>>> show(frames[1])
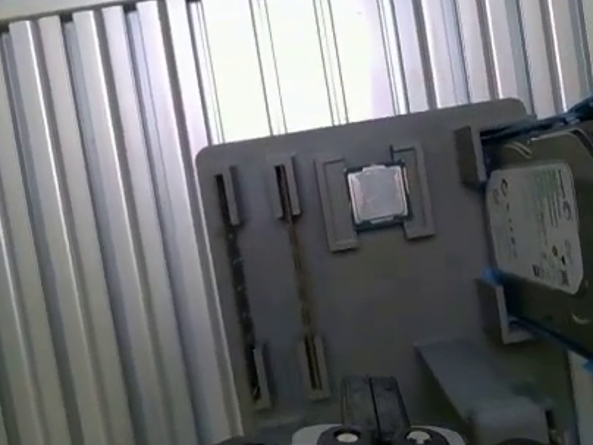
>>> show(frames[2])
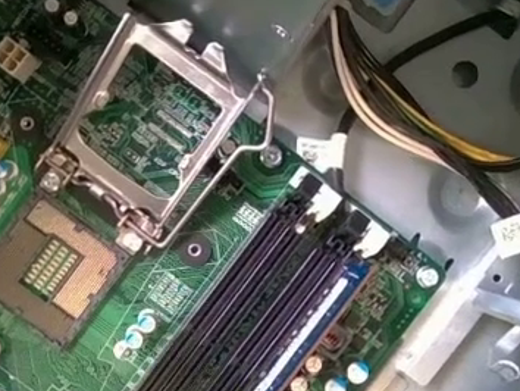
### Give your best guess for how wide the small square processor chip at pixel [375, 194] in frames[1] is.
Something like 34 mm.

